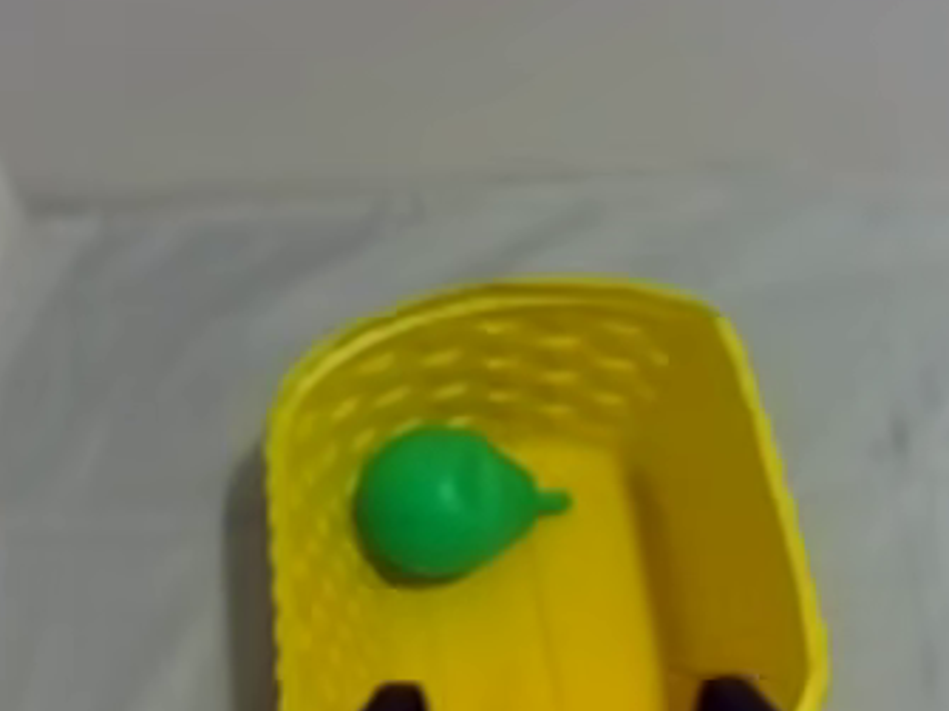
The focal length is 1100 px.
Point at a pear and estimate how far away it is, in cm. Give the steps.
Position in the image: (443, 502)
Opposite edges: (367, 552), (505, 453)
Size in pixels = √((505 - 367)² + (552 - 453)²) = 170 px
True size ≈ 7.7 cm
Distance from the camera = focal length × true size / size in pixels = 1100 × 7.7 / 170 = 49.8 cm
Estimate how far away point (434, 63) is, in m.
0.57
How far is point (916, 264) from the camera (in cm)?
59.3
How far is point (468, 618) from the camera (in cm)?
50.5
